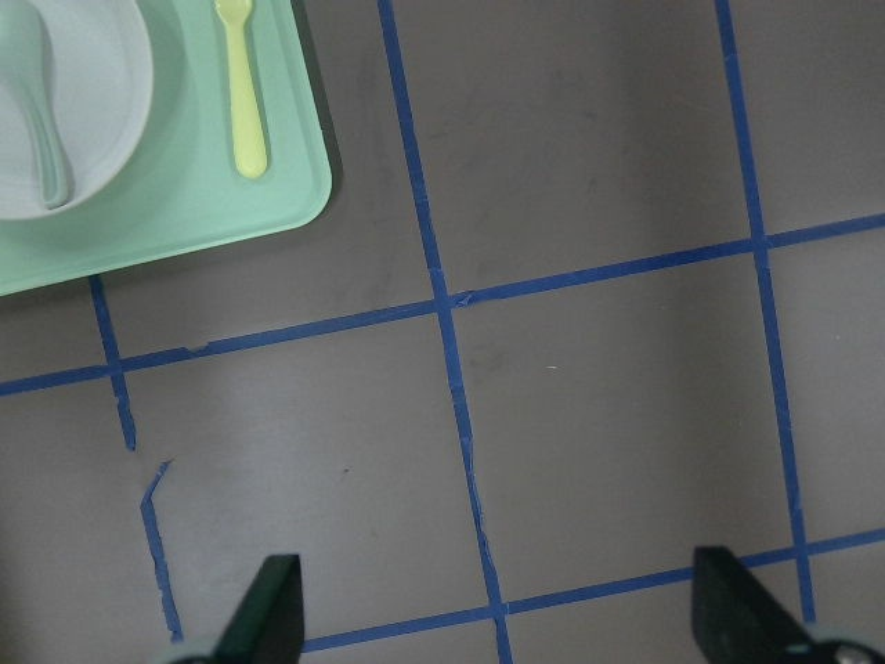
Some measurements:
- Give the two-axis move, ignoring depth, that centers the gripper on the fork at 250,152. A rough figure will do.
- 15 cm left, 15 cm up
- find the forward offset of the fork at 250,152 from the fingertips along the tool axis
A rough figure will do.
- 31 cm
